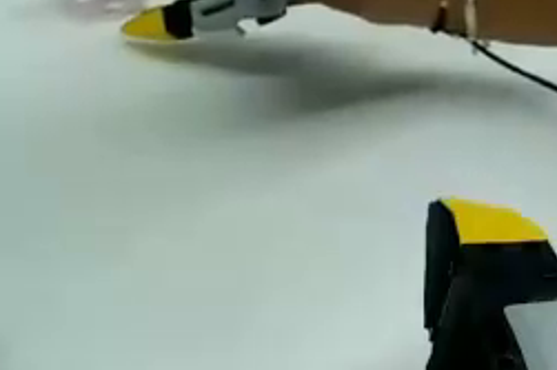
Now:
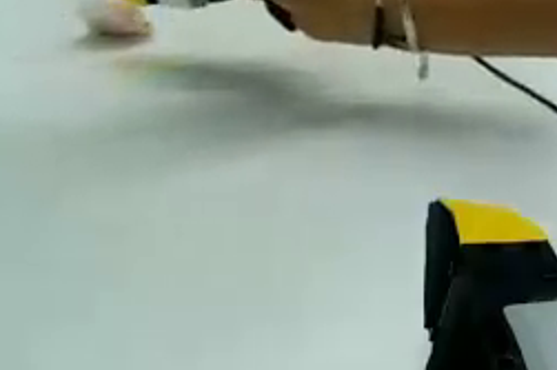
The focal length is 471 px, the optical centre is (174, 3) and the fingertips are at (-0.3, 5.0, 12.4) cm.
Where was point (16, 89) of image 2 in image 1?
[18, 64]
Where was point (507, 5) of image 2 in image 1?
out of view
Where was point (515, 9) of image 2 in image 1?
[533, 1]
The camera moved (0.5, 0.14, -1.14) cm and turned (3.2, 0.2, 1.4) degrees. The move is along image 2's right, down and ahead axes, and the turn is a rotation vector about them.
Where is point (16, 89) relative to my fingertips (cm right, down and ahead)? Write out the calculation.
Same point in image 1: (18, 64)
Lens distortion: small
Corrected for the turn = (18, 64) rotated by (-3.2, -0.2, -1.4) degrees = (17, 95)
Shift in y = 95 - 89 = 6 px, too small to triangulate
Depth by eye ~ 35.4 cm
Right of the camera ~ -12.5 cm
Down from the camera ~ 6.8 cm
From the fingertips = (right, down, depth) - fingertips = (-12.5, 6.8, 35.4) - (-0.3, 5.0, 12.4) = (-12.2, 1.8, 23.0) cm
Between the fingers? no
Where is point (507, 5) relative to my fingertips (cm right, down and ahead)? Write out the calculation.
Same point in image 1: out of view, so can't triangulate
Depth by eye ~ 24.0 cm
Right of the camera ~ 20.7 cm
Down from the camera ~ 0.1 cm
From the fingertips = (right, down, depth) - fingertips = (20.7, 0.1, 24.0) - (-0.3, 5.0, 12.4) = (21.0, -4.9, 11.6) cm
Between the fingers? no
